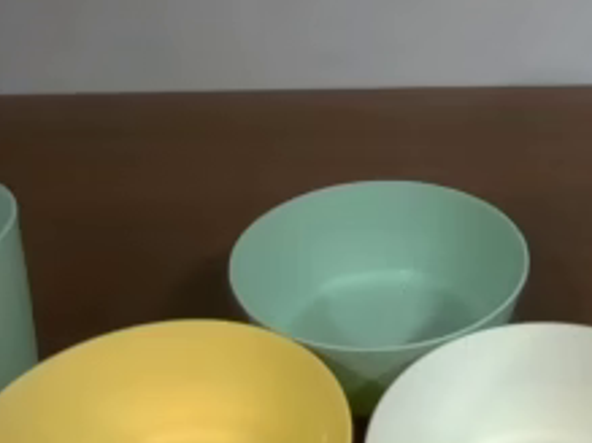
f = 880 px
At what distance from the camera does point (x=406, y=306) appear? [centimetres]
About 40 cm from the camera.
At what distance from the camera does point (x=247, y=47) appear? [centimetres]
About 62 cm from the camera.
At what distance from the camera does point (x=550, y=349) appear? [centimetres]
About 30 cm from the camera.
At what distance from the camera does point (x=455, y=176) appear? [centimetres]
About 51 cm from the camera.
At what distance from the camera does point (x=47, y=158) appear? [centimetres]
About 57 cm from the camera.
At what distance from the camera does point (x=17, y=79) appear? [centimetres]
About 65 cm from the camera.
